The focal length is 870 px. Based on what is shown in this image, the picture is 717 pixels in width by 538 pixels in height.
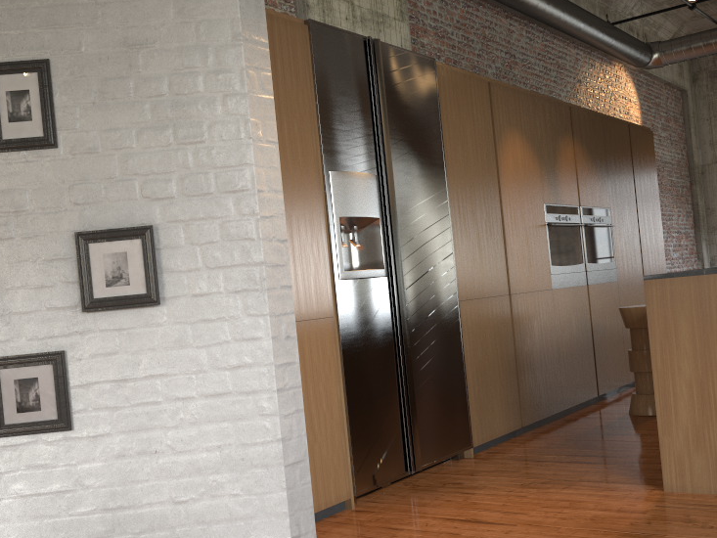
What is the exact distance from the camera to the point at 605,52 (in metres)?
11.7

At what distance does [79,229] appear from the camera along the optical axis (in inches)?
145

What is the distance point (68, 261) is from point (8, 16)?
107cm

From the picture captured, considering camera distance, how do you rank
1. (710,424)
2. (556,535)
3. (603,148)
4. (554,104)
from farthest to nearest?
1. (603,148)
2. (554,104)
3. (710,424)
4. (556,535)

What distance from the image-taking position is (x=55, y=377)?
364 cm

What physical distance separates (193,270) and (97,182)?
55 centimetres

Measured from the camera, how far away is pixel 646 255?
33.8 ft

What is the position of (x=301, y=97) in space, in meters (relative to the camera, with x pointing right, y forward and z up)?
(-0.34, 5.27, 1.04)

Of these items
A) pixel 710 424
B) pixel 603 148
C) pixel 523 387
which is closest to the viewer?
pixel 710 424

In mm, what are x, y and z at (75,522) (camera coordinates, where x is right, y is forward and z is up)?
(-1205, 3638, -1081)

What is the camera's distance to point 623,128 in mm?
10055

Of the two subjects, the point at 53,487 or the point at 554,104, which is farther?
the point at 554,104

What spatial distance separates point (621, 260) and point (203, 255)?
6.86 meters

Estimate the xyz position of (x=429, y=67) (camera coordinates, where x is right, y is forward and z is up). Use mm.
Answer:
(532, 6536, 1499)

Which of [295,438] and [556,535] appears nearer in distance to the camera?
[295,438]

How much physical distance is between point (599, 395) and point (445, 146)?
3.60m

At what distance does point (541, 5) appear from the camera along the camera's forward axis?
955cm

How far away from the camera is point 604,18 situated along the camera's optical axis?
12.3 metres

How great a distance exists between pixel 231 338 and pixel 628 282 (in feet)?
22.9

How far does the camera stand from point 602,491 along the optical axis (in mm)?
5164

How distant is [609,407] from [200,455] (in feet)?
18.4

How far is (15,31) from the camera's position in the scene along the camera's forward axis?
3697mm

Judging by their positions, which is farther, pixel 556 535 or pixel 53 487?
pixel 556 535
